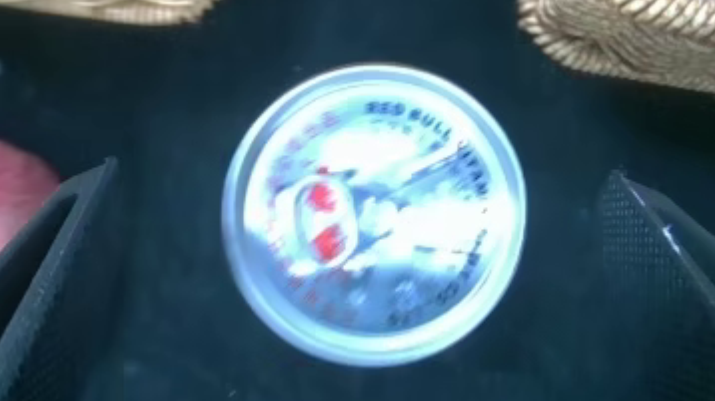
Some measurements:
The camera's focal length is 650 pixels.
Q: Between the surface at (76, 270) and the gold drink can near (374, 216), how much farther out is the latter?
A: 6.9 cm
B: 3.2 cm
A: B
Q: Between the surface at (346, 238) and the surface at (550, 6), how much farther out is the latter?
A: 6.1 cm
B: 3.4 cm
C: 1.9 cm
A: A
Q: Between the surface at (284, 102) and the surface at (284, 40), how much farther out is the latter?
A: 8.8 cm
B: 4.5 cm
A: A
